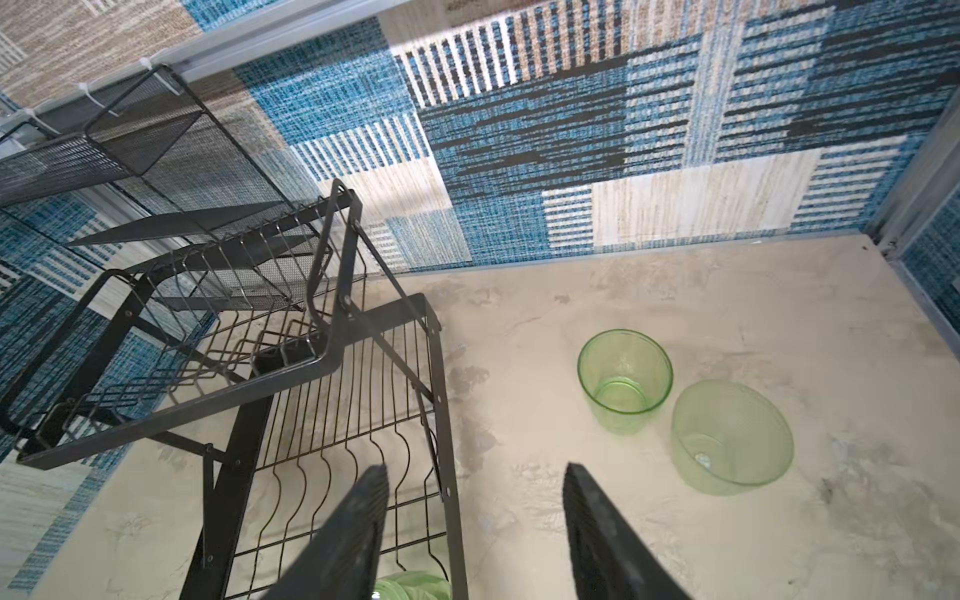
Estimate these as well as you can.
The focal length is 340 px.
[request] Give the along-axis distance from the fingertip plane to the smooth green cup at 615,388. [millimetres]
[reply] 250 millimetres
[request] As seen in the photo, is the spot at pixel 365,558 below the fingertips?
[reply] yes
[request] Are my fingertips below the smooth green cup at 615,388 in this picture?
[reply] yes
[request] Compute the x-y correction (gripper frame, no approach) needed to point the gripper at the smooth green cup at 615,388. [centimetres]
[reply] right by 17.1 centimetres, down by 18.6 centimetres
